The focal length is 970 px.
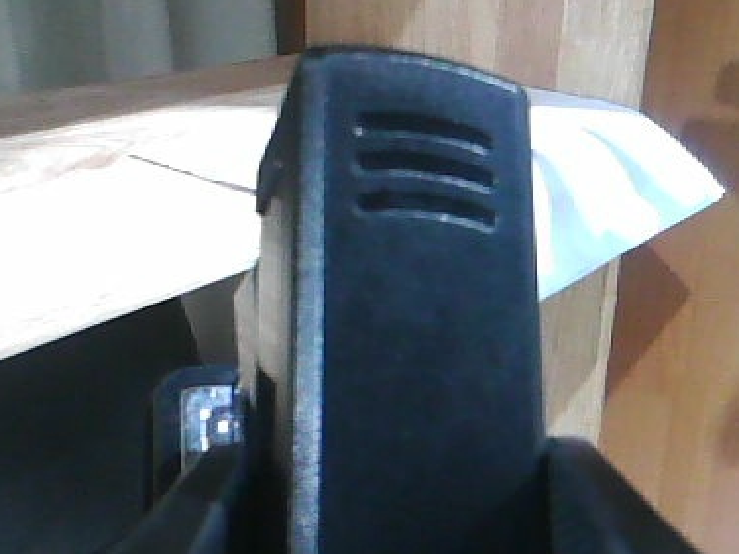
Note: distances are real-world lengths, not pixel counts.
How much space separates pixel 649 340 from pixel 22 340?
1.981 feet

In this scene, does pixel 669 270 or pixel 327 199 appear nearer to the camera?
pixel 327 199

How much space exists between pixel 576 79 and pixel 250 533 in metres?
0.589

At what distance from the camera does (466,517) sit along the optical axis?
10.3cm

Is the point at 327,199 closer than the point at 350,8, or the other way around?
the point at 327,199

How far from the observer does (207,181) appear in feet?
1.426

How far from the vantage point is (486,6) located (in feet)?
2.227

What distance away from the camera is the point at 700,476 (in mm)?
812

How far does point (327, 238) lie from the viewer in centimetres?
10.7

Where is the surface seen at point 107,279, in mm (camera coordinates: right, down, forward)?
(-92, 1, 344)

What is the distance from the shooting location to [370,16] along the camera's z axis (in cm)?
74.9

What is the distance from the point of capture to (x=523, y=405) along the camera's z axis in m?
0.108

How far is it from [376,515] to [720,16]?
2.225 ft

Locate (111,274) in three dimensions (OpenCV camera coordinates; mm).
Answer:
(-91, -1, 346)

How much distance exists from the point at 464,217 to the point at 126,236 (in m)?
0.267

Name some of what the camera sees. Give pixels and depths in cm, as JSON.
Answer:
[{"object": "stapler", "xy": [401, 285], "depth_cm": 10.8}]

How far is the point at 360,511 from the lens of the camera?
0.100 meters

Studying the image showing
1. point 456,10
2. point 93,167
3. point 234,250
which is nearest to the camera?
point 234,250
